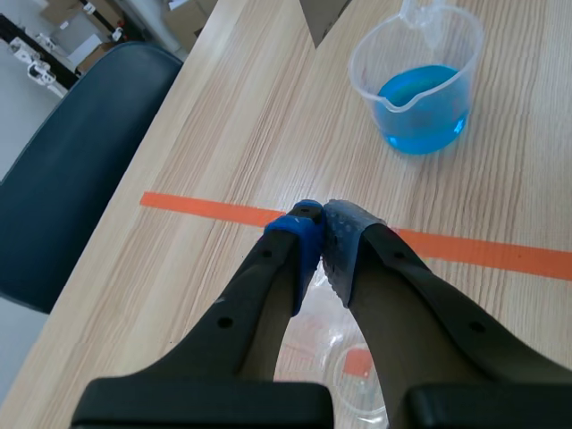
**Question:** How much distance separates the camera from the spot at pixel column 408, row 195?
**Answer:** 30.3 centimetres

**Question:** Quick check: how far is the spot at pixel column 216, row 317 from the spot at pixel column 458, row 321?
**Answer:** 4.7 centimetres

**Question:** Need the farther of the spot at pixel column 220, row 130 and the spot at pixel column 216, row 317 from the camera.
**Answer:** The spot at pixel column 220, row 130

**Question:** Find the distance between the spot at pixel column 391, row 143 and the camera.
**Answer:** 31.2 centimetres

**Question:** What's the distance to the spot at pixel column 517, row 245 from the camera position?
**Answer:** 25.1 centimetres

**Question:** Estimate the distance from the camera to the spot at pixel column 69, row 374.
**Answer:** 38.2 centimetres

